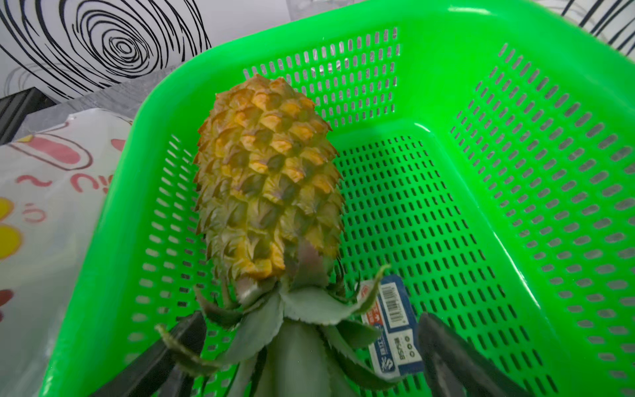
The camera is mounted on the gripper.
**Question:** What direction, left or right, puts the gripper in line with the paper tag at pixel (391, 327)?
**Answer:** Right.

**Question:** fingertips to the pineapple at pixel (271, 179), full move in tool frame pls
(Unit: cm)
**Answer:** Left: 2.0 cm, up: 4.7 cm and forward: 3.8 cm.

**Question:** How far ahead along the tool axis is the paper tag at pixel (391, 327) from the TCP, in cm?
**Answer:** 3.3 cm.

